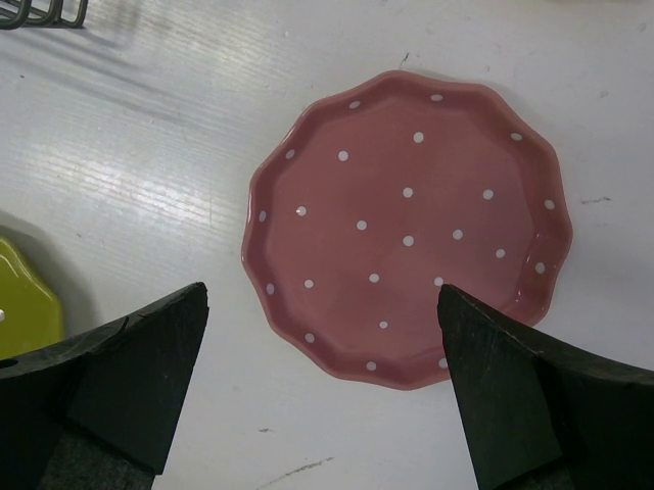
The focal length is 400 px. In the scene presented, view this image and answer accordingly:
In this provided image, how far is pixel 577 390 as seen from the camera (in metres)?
0.062

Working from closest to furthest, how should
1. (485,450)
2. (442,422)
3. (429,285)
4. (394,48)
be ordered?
(485,450) → (394,48) → (429,285) → (442,422)

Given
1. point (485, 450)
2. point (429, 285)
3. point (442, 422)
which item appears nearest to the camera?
point (485, 450)

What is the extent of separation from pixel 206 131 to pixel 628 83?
10.08 inches

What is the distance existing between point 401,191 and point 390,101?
0.175 ft

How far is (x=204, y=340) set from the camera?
0.949 ft

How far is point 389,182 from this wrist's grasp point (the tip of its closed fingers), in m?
0.119

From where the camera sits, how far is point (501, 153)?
239mm

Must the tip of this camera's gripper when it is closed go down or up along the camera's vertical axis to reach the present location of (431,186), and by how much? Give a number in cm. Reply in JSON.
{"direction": "up", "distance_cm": 5.3}

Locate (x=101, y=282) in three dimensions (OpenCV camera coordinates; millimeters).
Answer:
(-164, 28, 280)

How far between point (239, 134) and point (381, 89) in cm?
9.1

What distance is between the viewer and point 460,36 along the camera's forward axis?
23.2 cm

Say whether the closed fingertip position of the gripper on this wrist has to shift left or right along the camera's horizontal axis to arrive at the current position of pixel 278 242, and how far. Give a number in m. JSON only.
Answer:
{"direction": "left", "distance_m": 0.031}

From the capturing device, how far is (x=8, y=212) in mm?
268

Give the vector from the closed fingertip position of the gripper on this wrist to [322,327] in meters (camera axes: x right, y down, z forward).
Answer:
(-0.003, 0.039, 0.123)

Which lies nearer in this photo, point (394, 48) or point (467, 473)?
point (394, 48)

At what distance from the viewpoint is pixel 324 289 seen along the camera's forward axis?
0.266 metres

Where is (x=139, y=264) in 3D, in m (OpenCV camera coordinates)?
(-0.135, 0.015, 0.275)

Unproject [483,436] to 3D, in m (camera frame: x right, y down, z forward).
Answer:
(0.038, 0.050, 0.103)

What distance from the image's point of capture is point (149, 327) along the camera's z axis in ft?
0.341

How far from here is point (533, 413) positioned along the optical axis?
0.251 feet

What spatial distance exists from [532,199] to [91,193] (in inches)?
11.10

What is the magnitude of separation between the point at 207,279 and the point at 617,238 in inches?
10.82

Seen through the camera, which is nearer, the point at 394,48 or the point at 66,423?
the point at 66,423

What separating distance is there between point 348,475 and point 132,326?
0.280 m

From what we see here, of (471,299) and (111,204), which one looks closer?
(471,299)

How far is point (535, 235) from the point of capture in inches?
9.85
